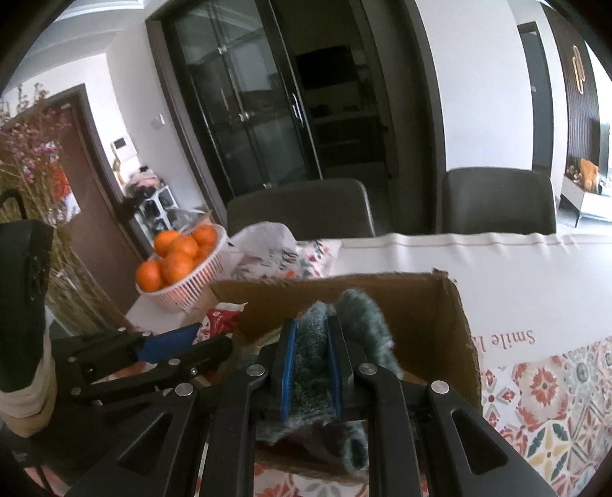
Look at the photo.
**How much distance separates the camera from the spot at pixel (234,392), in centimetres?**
about 6.6 cm

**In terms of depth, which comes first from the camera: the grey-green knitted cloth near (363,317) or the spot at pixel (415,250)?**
the grey-green knitted cloth near (363,317)

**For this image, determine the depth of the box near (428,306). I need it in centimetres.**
about 18.8 cm

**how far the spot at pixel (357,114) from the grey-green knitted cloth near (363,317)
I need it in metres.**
about 3.155 m

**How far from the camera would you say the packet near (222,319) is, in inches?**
about 5.8 in

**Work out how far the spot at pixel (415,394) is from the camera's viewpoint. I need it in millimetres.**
about 65 mm

